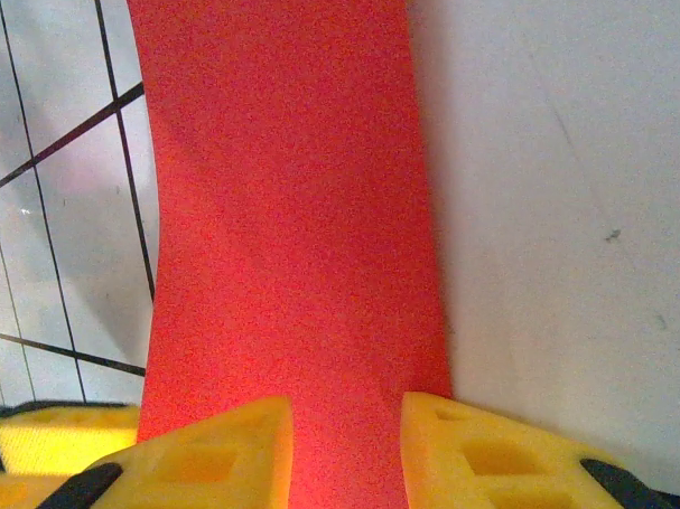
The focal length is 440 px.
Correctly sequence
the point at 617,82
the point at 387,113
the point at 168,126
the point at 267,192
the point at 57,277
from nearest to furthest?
1. the point at 617,82
2. the point at 387,113
3. the point at 267,192
4. the point at 168,126
5. the point at 57,277

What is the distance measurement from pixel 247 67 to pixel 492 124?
0.061 m

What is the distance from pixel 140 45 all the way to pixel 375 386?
0.122m

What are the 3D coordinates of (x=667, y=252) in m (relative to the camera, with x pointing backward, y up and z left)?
(-0.061, 0.000, -0.045)

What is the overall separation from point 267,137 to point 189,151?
0.033 m

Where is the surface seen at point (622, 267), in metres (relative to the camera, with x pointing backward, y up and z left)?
(-0.064, -0.002, -0.041)

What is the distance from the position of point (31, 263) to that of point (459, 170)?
0.262 m

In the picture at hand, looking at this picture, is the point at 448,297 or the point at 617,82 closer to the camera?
the point at 617,82

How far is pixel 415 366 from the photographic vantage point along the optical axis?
0.088m

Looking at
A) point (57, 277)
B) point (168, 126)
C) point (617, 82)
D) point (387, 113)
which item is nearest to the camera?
point (617, 82)

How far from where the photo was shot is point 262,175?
4.20 inches

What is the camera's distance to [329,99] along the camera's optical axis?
0.090 meters

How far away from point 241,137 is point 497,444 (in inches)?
3.42

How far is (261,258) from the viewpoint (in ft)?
0.367

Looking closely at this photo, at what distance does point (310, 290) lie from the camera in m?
0.103

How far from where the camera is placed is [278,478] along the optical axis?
0.076 metres

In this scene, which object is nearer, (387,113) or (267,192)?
(387,113)

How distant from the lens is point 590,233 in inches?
2.61

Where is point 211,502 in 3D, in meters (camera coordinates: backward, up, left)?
(-0.056, -0.032, 0.016)

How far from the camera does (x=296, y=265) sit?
0.104 meters

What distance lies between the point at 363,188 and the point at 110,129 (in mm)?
118

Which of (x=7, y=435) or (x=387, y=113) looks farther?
(x=7, y=435)

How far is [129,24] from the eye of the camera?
139mm
